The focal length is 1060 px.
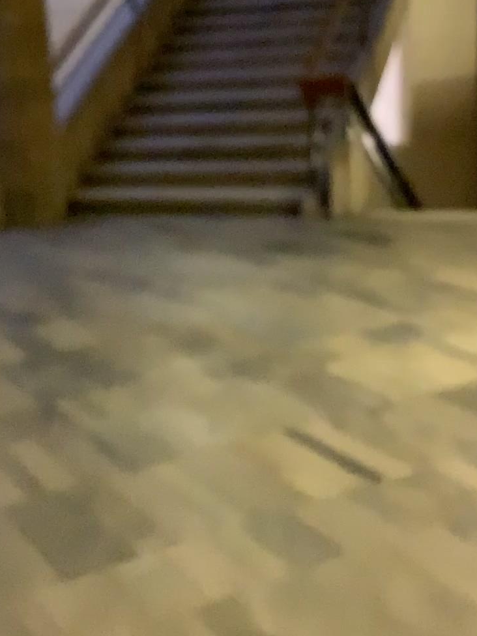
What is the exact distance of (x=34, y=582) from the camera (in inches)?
105

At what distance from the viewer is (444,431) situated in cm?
351

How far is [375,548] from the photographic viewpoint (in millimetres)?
2770

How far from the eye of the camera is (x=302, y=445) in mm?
3436

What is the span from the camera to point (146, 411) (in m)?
3.78

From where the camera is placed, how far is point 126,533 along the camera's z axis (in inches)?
114

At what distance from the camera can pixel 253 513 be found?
2.98 m

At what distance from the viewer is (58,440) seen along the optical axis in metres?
3.55
